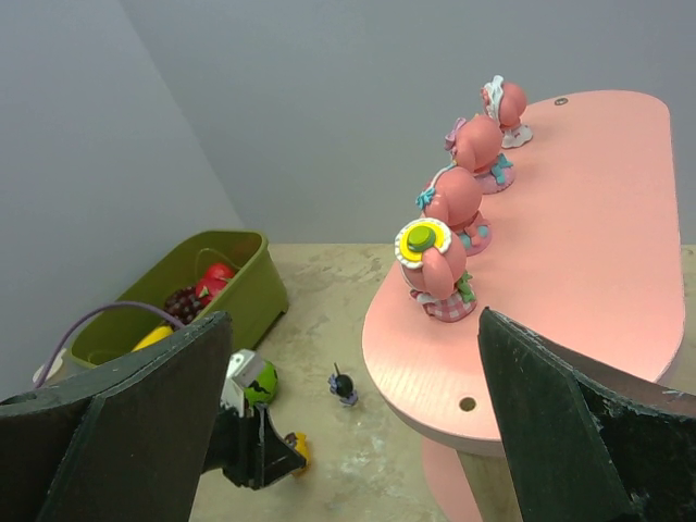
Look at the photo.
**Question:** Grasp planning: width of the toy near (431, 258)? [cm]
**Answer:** 3.5 cm

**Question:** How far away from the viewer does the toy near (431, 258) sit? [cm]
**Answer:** 22.7 cm

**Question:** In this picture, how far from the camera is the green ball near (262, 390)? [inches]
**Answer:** 27.6 in

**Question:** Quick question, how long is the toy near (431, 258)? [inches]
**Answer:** 2.5 in

